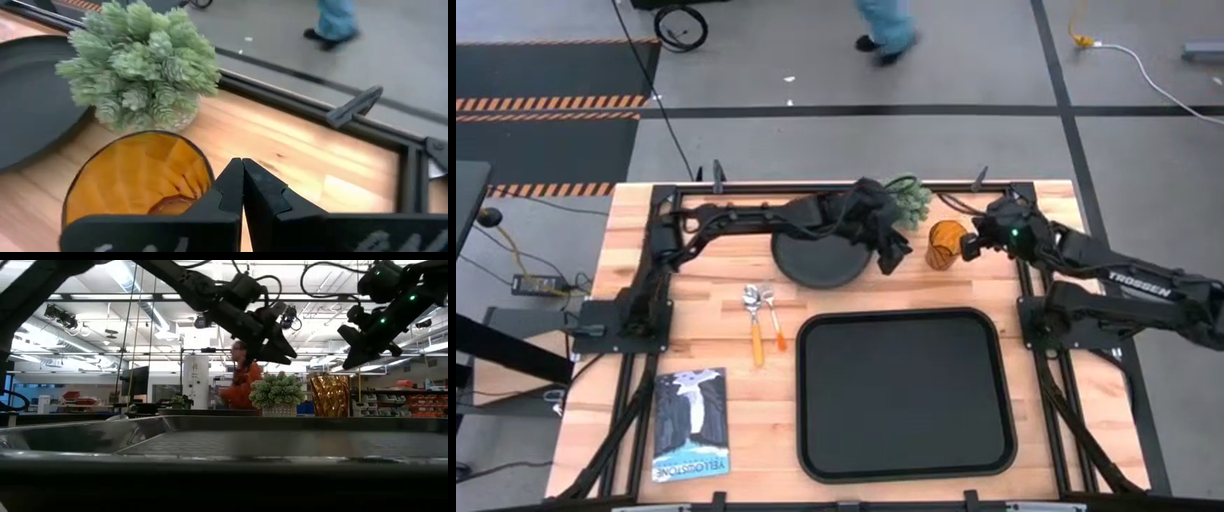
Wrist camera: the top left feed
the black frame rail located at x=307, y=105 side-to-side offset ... 101mm right
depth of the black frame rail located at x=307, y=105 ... 297mm
